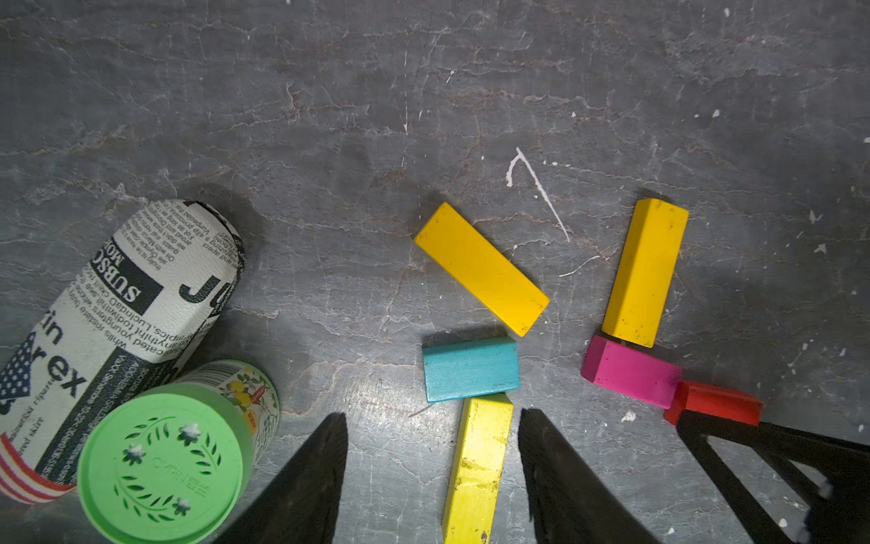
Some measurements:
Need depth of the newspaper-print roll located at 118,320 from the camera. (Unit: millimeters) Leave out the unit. 145
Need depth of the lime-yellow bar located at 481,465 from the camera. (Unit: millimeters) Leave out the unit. 195
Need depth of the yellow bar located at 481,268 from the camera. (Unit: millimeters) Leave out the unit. 192
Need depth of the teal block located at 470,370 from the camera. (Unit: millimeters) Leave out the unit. 192
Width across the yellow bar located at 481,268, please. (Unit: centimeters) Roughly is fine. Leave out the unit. 3
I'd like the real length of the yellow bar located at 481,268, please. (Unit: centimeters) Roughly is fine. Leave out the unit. 9
